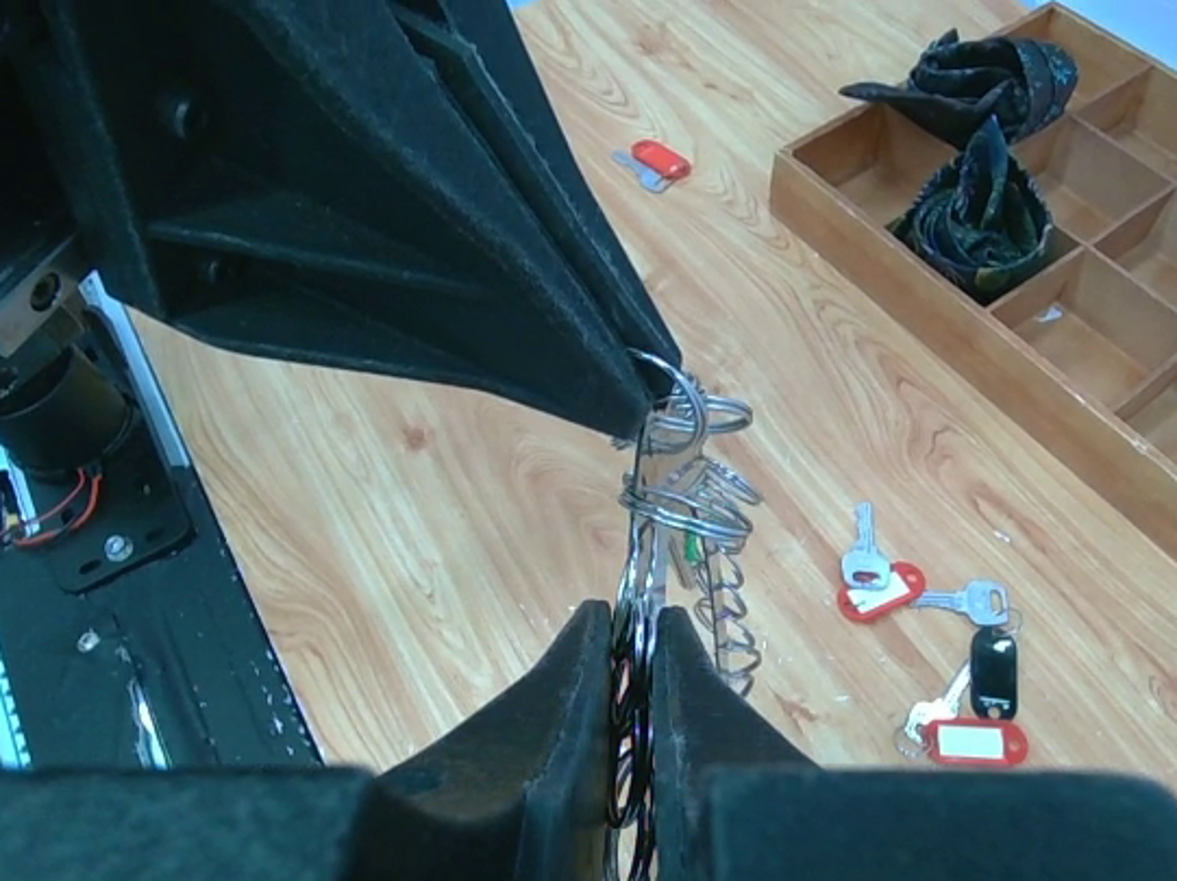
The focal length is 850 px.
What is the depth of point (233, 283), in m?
0.14
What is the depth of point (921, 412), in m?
0.49
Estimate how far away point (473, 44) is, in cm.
10.8
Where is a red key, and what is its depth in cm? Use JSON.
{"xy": [647, 151], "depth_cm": 59.9}
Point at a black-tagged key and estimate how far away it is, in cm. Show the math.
Pixel: (995, 649)
Endpoints: (994, 627), (994, 716)
Apparent span = 716 - 627 = 89 px
Actual span ~ 4.4 cm
Distance = focal length * actual span / apparent span = 850 * 4.4 / 89 = 42.0 cm
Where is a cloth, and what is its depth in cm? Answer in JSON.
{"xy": [1010, 79], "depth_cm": 51.4}
